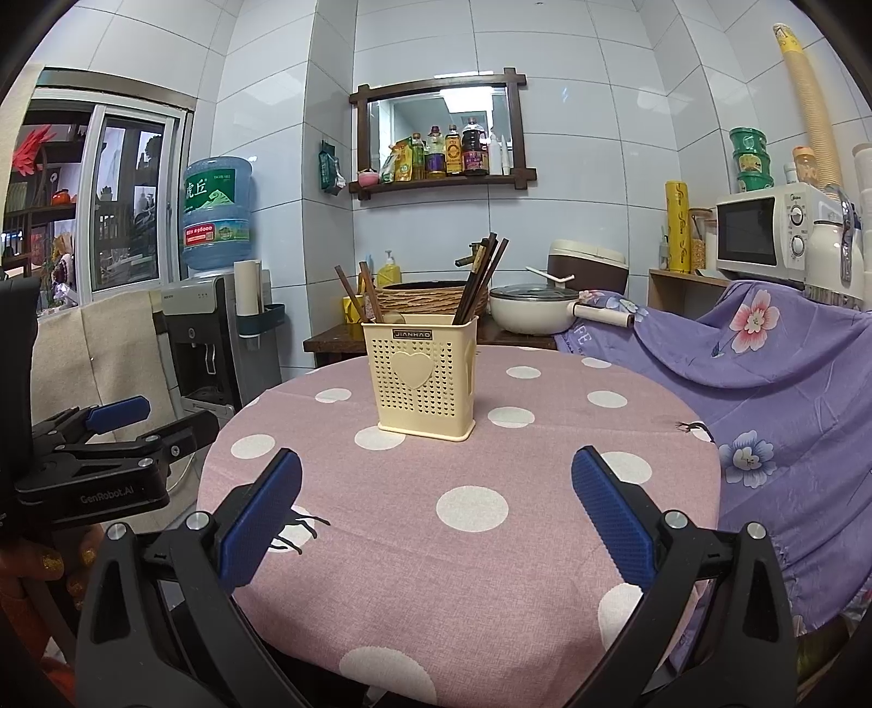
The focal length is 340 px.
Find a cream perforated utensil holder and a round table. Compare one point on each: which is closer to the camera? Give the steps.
Cream perforated utensil holder: at (421, 379), depth ≈ 42.8 cm
Round table: at (491, 490), depth ≈ 33.0 cm
Comparison: 33.0 < 42.8
Closer: round table
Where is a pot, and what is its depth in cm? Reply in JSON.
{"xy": [532, 313], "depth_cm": 91.7}
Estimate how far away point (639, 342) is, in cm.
77.6
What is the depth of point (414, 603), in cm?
19.8
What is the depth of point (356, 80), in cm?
119.5
